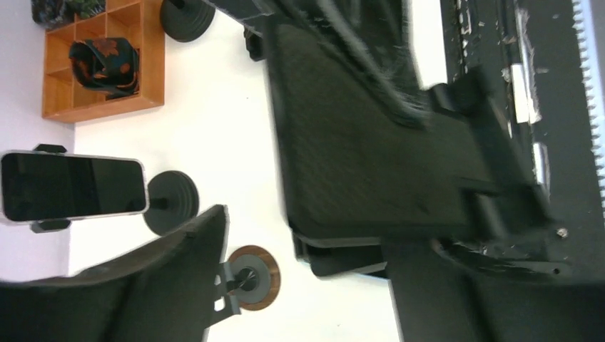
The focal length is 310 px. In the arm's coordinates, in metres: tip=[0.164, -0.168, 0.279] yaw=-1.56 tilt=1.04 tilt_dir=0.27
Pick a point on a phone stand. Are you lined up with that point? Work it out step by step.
Phone stand: pixel (173, 192)
Where the gripper would land if lowered straight down: (387, 205)
Error right in the image ≈ -0.339 m
Error up in the image ≈ 0.022 m
Image right, in the arm's axes = (cos(yaw), sin(yaw)) = (cos(-1.56), sin(-1.56)) = (0.011, -1.000)
Image up, in the arm's axes = (-sin(yaw), cos(yaw)) = (1.000, 0.011)
Move = error right * image right + error up * image up = -0.339 * (0.011, -1.000) + 0.022 * (1.000, 0.011) = (0.018, 0.339) m
New position = tip + move = (0.164, -0.168) + (0.018, 0.339) = (0.182, 0.171) m
Distance to move = sqrt(0.018^2 + 0.339^2) = 0.339 m
Lined up (within 0.02 m)? 0.339 >= 0.02, so no
